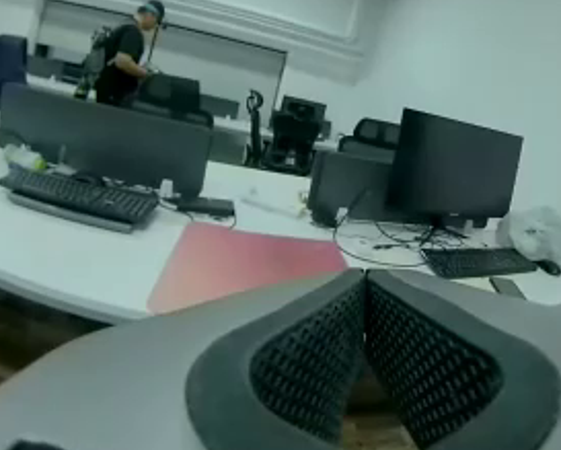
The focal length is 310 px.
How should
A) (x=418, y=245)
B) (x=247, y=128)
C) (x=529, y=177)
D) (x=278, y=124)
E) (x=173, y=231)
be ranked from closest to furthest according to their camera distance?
(x=173, y=231)
(x=418, y=245)
(x=529, y=177)
(x=278, y=124)
(x=247, y=128)

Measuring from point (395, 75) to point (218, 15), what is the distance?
88.77 inches

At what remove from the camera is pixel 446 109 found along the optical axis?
1851 mm

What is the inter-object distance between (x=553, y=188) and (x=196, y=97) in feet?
6.051

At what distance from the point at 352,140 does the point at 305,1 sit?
2.411m

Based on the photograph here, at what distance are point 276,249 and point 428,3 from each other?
266.8cm

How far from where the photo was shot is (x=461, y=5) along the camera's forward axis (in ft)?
5.303

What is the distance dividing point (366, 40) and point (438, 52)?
176.4 cm

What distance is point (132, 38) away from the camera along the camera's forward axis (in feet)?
7.224

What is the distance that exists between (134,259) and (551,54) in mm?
1830

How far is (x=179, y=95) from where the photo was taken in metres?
1.587

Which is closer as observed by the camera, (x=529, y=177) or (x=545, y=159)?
(x=545, y=159)

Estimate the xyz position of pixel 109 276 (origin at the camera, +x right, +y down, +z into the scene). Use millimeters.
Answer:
(-336, 114, 632)

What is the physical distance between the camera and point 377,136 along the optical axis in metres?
1.961

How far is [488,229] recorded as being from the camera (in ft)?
4.047

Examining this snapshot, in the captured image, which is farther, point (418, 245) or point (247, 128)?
point (247, 128)

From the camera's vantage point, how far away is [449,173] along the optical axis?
1.005m

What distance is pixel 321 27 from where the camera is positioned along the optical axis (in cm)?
293.0

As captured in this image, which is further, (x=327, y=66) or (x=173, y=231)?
(x=327, y=66)

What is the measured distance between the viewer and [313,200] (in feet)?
3.721

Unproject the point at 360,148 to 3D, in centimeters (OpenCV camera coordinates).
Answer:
(52.9, -49.5, 198.9)

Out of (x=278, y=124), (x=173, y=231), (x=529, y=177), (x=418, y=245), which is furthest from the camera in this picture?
(x=278, y=124)

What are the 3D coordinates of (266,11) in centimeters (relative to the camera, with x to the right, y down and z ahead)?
(-26.3, -225.1, 284.7)
